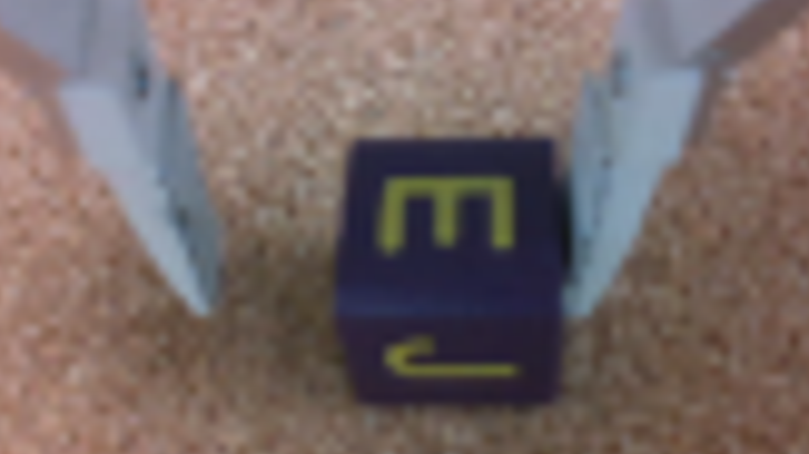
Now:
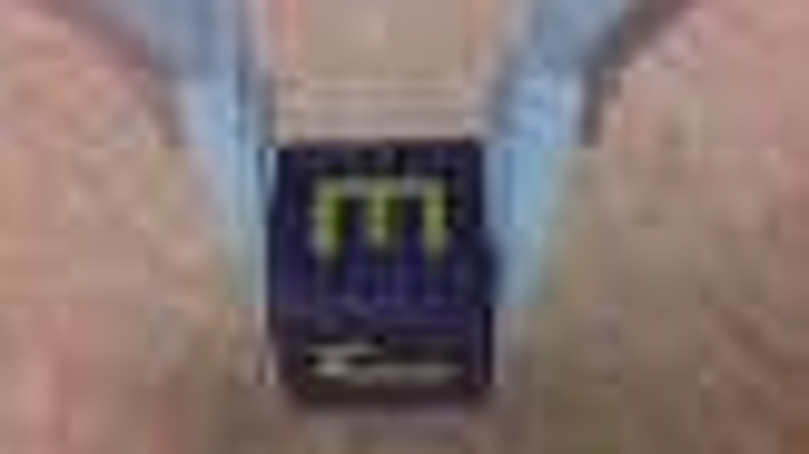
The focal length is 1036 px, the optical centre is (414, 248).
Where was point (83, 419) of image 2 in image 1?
out of view
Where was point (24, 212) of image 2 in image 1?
out of view
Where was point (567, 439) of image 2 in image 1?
hidden
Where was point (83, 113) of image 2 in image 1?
out of view
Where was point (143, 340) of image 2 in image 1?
out of view
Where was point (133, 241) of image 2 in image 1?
out of view
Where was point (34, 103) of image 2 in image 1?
out of view
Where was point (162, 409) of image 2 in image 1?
out of view
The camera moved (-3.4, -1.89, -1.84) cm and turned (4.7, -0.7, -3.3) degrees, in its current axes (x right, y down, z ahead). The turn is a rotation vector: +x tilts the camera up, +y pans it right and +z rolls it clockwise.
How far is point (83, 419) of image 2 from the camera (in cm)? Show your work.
In image 1: out of view, so can't triangulate
Depth ≈ 22.1 cm
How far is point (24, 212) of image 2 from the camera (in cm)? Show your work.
In image 1: out of view, so can't triangulate
Depth ≈ 25.3 cm
